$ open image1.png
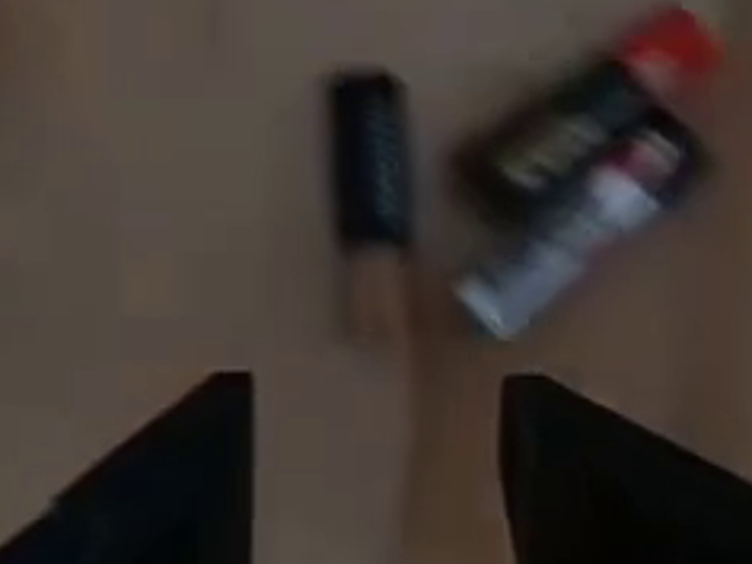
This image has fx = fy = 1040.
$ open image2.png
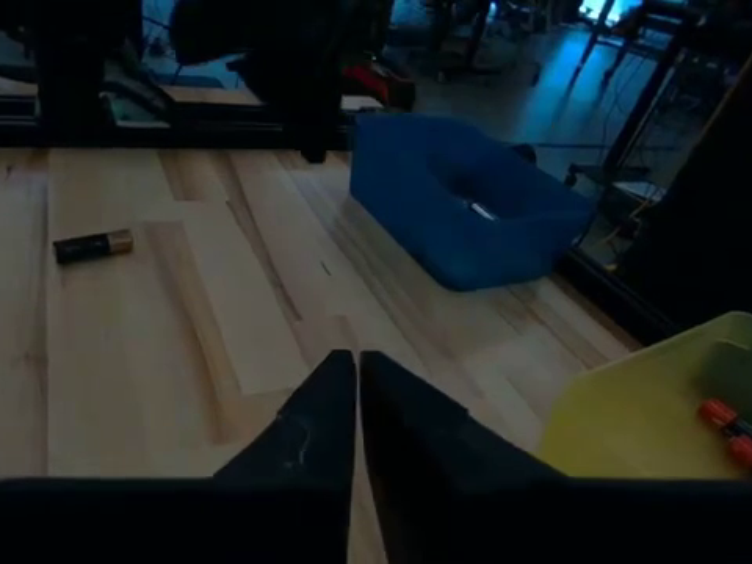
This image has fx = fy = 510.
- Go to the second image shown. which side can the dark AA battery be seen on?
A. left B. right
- A
